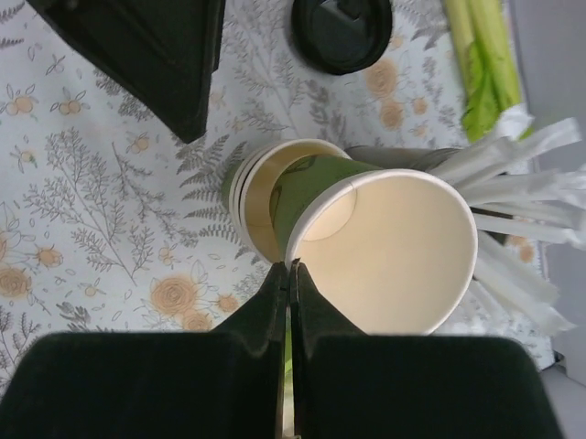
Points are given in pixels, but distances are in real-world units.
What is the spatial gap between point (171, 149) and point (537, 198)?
0.299 meters

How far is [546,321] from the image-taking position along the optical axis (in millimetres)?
229

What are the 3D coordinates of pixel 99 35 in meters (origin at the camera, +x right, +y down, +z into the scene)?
(-0.075, -0.073, 0.138)

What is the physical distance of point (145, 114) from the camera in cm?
32.4

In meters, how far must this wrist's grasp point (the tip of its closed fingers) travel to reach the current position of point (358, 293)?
0.052

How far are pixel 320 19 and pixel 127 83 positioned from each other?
23.1cm

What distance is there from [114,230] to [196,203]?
0.079m

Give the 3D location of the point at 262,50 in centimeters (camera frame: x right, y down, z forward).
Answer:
(-3.0, -16.5, 34.1)

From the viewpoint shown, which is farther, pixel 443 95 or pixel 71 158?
pixel 443 95

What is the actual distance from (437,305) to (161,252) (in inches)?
10.77

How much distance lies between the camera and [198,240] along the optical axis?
1.190 ft

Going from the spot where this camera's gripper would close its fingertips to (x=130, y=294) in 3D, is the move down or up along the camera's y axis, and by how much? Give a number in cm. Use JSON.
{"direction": "down", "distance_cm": 5.2}

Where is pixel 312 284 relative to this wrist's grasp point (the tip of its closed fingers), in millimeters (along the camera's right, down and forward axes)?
(8, 1, -32)

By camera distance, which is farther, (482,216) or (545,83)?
(545,83)

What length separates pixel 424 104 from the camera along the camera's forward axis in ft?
1.329

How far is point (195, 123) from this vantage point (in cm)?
17.2

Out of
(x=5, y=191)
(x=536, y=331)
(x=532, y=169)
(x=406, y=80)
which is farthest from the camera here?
(x=536, y=331)

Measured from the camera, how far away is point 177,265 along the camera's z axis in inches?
14.25

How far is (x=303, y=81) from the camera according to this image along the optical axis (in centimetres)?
35.9

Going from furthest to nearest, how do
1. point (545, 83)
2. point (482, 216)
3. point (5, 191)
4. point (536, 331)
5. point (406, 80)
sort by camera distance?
point (536, 331), point (545, 83), point (406, 80), point (5, 191), point (482, 216)

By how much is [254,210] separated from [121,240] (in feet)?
0.623

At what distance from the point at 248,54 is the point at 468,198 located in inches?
9.24

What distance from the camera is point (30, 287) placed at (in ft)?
1.070

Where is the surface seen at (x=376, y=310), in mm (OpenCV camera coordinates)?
(40, 42, 174)

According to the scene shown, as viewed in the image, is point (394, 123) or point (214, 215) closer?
point (214, 215)

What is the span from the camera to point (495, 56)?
1.250 feet

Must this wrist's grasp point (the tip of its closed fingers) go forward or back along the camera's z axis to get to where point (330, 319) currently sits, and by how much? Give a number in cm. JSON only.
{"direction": "back", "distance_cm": 6.2}
